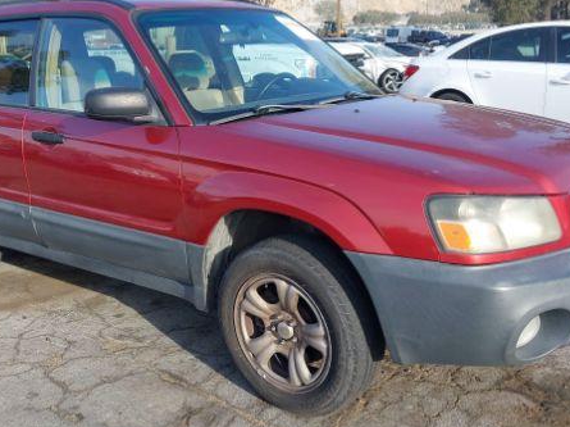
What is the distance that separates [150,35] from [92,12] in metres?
0.42

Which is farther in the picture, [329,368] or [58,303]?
[58,303]

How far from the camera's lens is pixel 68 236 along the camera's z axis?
379 cm

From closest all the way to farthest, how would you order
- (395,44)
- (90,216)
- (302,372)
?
(302,372)
(90,216)
(395,44)

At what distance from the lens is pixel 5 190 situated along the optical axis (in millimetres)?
4078

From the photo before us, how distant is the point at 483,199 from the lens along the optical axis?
99.9 inches

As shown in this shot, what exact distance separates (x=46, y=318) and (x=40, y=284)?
66 cm

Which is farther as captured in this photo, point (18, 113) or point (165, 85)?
point (18, 113)

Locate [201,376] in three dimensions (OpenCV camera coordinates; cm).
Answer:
(-41, 80, 340)

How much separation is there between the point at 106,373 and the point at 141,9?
1.86m

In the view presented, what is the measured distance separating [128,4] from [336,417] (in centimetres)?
228

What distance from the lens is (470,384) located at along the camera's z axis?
3271 millimetres

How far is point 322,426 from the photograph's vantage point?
296 centimetres

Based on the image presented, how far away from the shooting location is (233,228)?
319 cm

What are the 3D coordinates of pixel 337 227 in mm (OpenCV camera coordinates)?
(200, 54, 2662)

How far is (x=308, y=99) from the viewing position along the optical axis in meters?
3.60

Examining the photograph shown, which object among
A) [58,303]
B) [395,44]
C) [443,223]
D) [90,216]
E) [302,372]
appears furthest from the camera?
[395,44]

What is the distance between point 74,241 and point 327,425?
5.65 feet

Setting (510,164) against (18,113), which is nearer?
(510,164)

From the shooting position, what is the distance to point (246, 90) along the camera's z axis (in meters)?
3.53

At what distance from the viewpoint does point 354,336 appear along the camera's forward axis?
9.01 feet

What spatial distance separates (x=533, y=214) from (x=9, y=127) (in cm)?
285

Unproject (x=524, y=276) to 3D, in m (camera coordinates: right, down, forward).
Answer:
(0.85, 0.22, 2.50)
